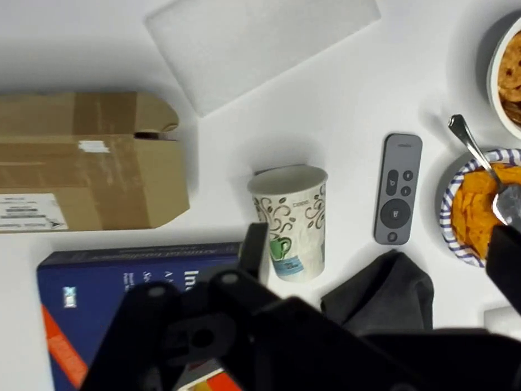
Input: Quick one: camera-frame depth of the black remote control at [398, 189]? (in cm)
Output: I'd estimate 50.5 centimetres.
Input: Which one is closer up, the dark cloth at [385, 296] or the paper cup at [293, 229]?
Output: Should be the paper cup.
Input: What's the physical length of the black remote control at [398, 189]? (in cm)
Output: It's about 14.0 centimetres long.
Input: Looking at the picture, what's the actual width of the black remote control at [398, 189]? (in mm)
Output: 49 millimetres or so.
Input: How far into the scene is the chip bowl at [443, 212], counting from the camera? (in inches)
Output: Around 19.3 inches.
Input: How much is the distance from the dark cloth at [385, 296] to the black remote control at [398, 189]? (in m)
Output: I get 0.131 metres.
